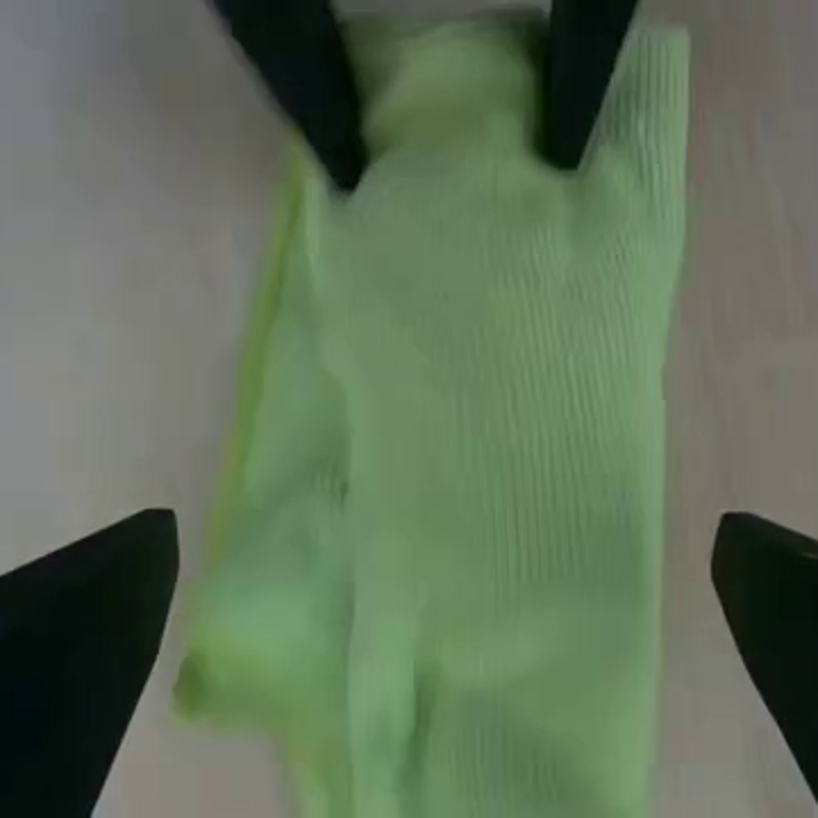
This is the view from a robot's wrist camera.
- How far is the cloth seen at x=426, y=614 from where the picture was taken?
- Depth: 0.14 m.
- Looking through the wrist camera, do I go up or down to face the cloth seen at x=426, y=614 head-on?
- Down.
